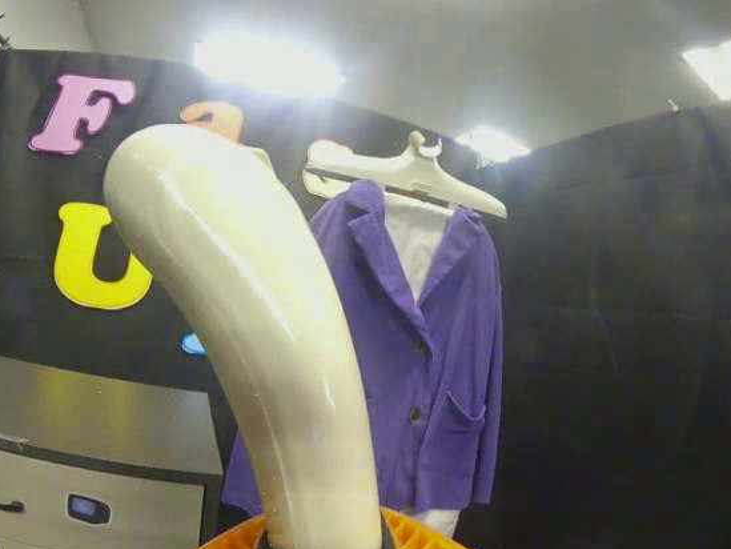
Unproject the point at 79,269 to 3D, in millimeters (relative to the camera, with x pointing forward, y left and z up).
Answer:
(907, 696, 35)

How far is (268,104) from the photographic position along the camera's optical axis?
4.125 ft

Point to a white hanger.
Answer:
[400,173]

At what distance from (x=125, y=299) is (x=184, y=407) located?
578 millimetres

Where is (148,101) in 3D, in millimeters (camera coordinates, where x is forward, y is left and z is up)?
(1058, 602, 595)

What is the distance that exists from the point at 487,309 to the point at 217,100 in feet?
3.41

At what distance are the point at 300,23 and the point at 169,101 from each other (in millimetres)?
1815

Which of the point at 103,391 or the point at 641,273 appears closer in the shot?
the point at 103,391

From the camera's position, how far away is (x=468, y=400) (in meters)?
0.65

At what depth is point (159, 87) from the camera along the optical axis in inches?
42.60

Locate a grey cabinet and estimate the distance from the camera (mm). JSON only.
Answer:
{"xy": [35, 469], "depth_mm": 256}

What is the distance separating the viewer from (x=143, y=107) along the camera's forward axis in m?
1.05

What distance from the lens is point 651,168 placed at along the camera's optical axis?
894 mm

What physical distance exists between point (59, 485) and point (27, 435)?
66mm

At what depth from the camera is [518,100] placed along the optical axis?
293.0cm

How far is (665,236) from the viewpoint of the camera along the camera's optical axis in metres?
0.82

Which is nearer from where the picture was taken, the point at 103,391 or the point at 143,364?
the point at 103,391

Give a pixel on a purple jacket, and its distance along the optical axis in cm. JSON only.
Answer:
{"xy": [441, 361], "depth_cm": 64.7}

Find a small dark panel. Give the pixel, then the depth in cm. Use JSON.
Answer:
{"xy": [89, 508], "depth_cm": 27.2}

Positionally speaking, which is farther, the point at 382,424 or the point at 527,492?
the point at 527,492

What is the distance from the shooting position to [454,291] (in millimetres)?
682
